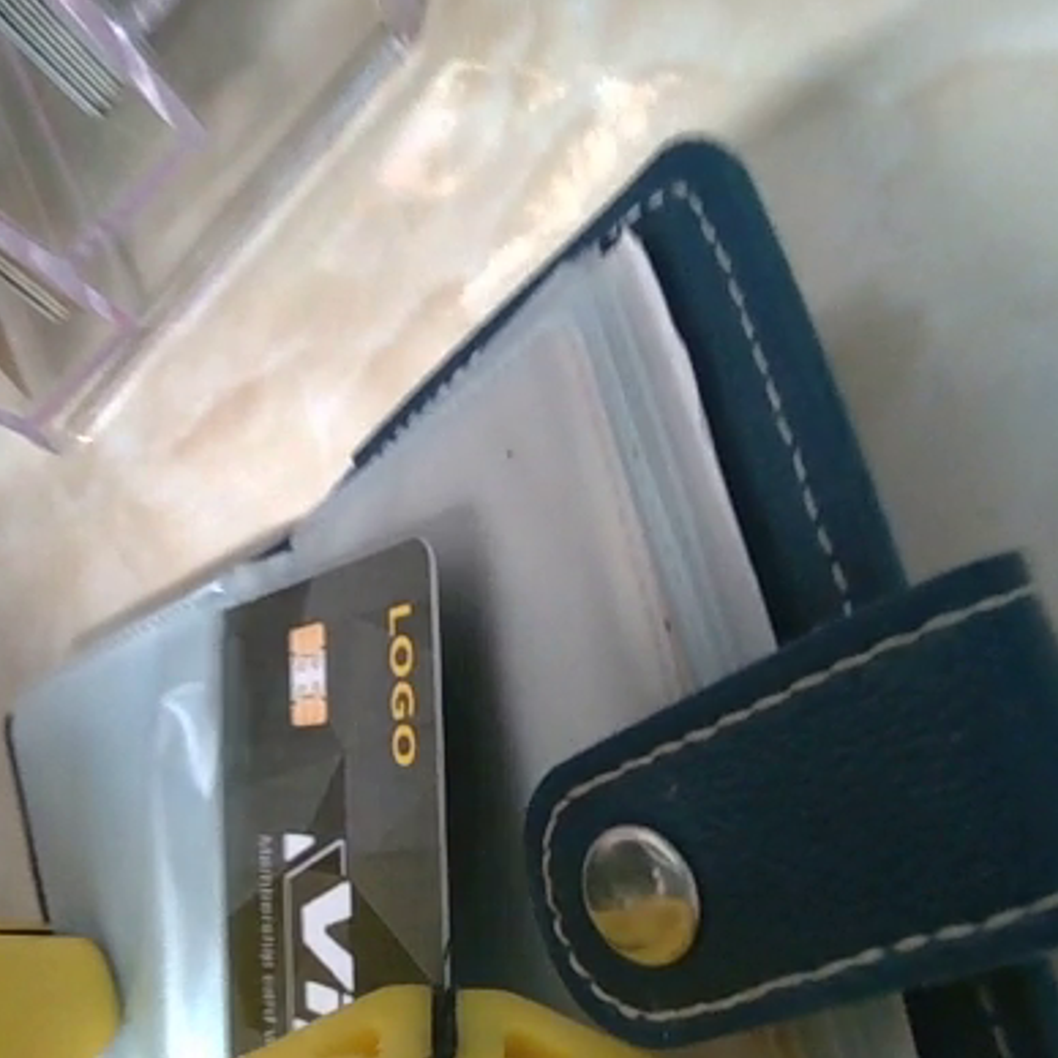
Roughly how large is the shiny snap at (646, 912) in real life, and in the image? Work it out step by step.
Actual span ≈ 1.0 cm
Endpoints: (618, 826), (663, 963)
Apparent span = √((663 − 618)² + (963 − 826)²) = 144 px
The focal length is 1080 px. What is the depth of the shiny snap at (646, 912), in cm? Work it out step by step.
Depth = focal length × actual span ÷ apparent span = 1080 × 1.0 ÷ 144 = 7.5 cm
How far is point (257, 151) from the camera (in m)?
0.152
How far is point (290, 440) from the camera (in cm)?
15.0
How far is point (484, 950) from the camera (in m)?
0.100
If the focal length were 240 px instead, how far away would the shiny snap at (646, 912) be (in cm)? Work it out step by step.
Depth = focal length × actual span ÷ apparent span = 240 × 1.0 ÷ 144 = 1.7 cm
